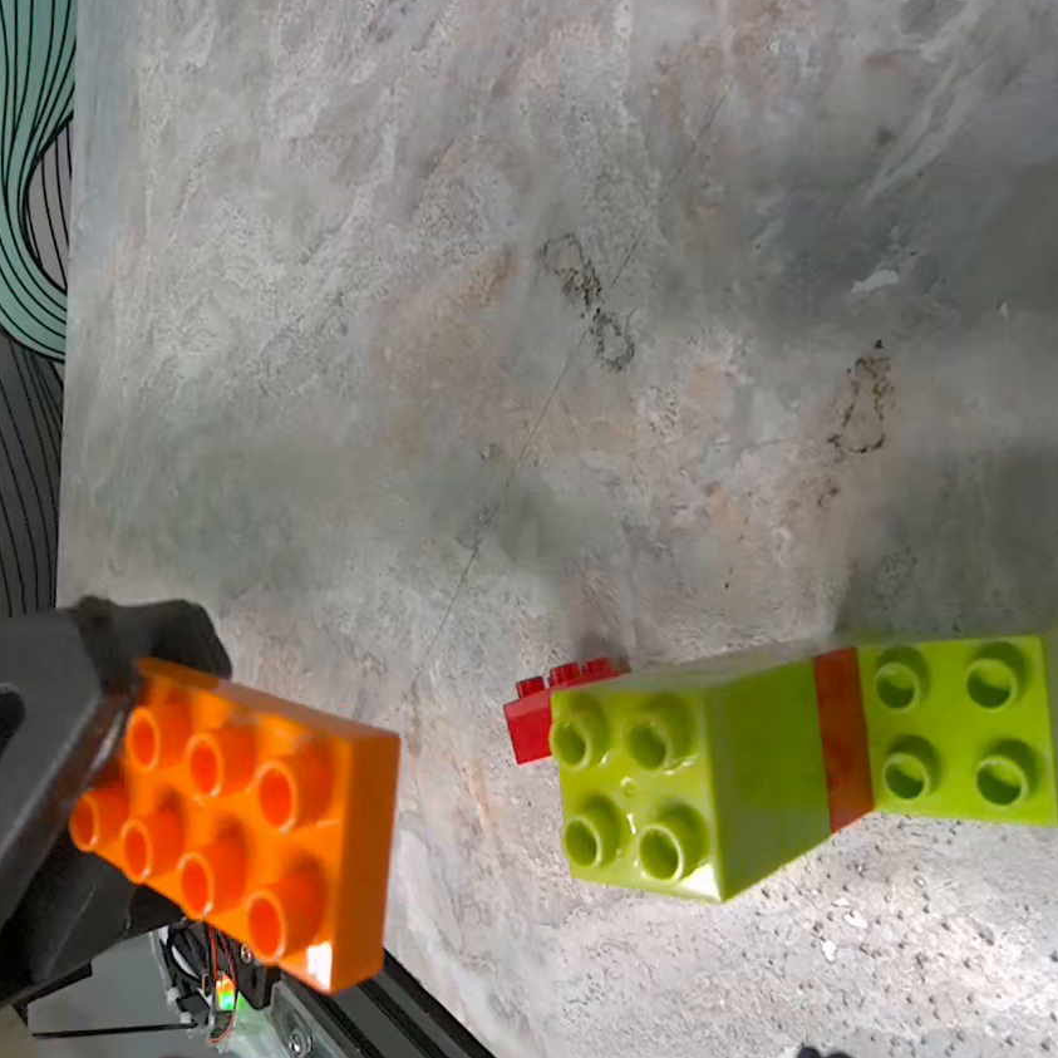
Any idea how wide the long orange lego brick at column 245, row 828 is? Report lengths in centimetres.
3.2 centimetres
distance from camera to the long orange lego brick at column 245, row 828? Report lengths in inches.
4.6 inches
